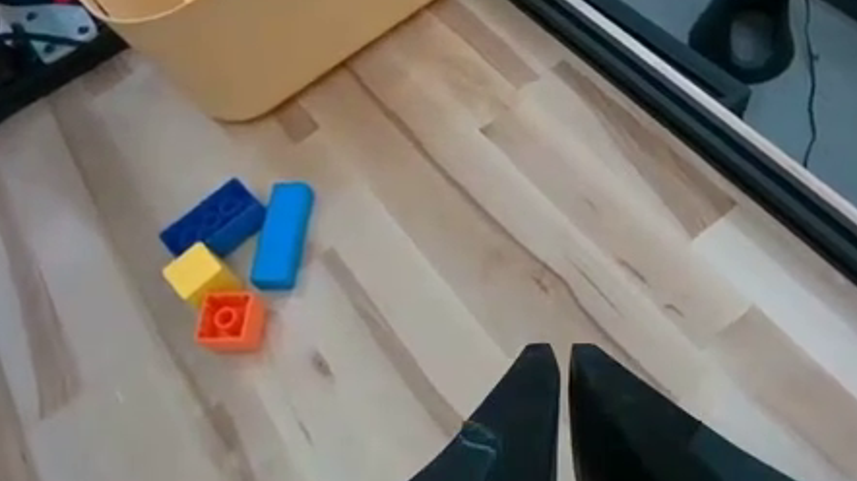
(1) To get the orange cube near (229, 322) to the yellow bin near (247, 2), which way does it have to go in the frame: down or up?
A. down
B. up
Solution: B
(2) So the gripper opens to 3.3 inches. Is the orange cube near (229, 322) too wide for it?
A. Yes
B. No
Solution: B
(3) camera fixed. does the yellow bin near (247, 2) move left or right to get centred horizontally?
A. left
B. right
Solution: B
(4) Would the orange cube near (229, 322) need to be nudged right or left to be horizontally centred in the image?
A. left
B. right
Solution: B
